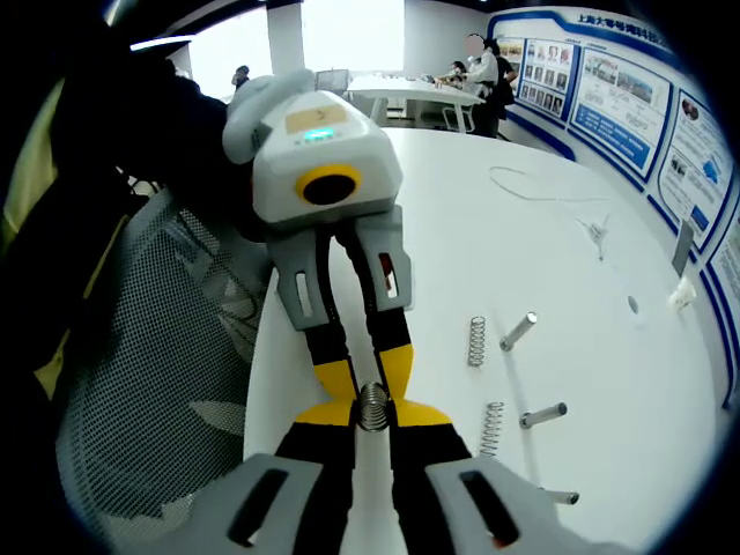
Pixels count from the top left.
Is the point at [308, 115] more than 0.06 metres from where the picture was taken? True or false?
True.
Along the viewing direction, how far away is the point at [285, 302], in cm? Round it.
It's about 13 centimetres away.
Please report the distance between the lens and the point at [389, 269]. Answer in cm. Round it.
14 centimetres, roughly.
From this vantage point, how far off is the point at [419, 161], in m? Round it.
About 0.48 metres from the camera.
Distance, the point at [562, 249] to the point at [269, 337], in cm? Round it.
Estimated: 45 centimetres.
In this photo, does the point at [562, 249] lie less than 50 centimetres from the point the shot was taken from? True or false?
True.
